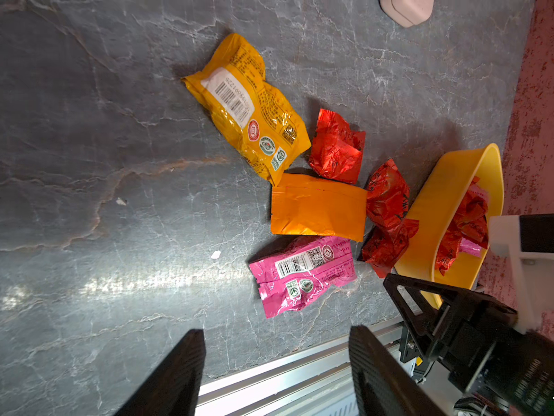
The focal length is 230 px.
The depth gap between the point at (91,335) and the farther point at (427,188) is 7.9 inches.
The estimated depth of the point at (185,71) from the camera is 6.7 inches.
The point at (323,76) lies at roughly 9.4 inches from the camera.
When the point at (49,192) and the point at (227,153) are compared by camera distance, the farther is the point at (227,153).
The estimated depth of the point at (481,141) from the camera is 19.2 inches.
The distance from the point at (227,153) to the point at (91,335) is 6.1 inches.
The real-world distance between the point at (481,141) and the point at (323,76) is approximately 17.9 inches.
